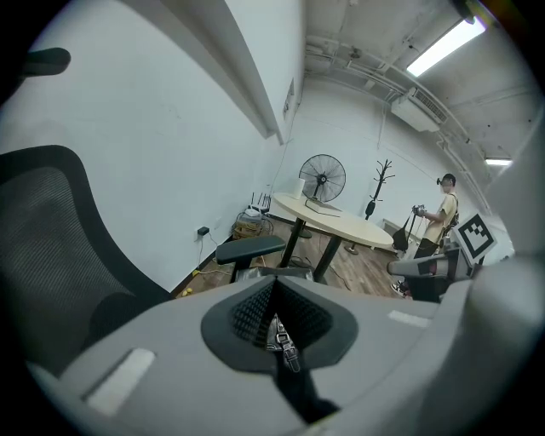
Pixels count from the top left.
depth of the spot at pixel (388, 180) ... 2.00 m
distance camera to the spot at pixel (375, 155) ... 1.92 m
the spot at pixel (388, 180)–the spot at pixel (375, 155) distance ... 0.56 m
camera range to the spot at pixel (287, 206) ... 0.70 m
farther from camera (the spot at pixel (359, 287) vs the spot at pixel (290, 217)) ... the spot at pixel (290, 217)
